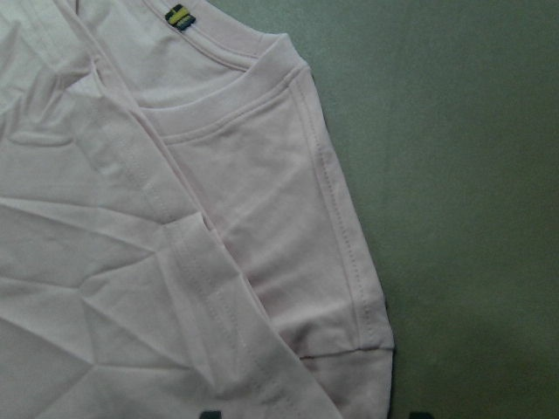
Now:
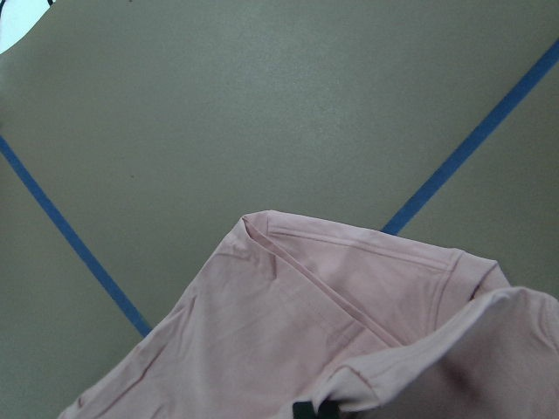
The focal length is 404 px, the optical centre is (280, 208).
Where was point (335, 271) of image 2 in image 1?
out of view
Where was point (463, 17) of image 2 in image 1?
out of view
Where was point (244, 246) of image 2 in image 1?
out of view
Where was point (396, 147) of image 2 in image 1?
out of view
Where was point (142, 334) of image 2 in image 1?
out of view
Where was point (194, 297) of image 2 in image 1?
out of view
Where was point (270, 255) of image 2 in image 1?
out of view
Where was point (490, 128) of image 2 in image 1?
out of view
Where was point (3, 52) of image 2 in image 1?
out of view
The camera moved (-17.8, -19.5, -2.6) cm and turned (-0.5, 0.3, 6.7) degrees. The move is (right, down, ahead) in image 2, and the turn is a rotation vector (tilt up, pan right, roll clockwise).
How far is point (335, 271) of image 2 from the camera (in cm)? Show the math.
Match in image 1: out of view, so can't triangulate
Depth ≈ 27.9 cm
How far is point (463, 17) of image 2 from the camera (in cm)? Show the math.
Match in image 1: out of view, so can't triangulate
Depth ≈ 29.6 cm
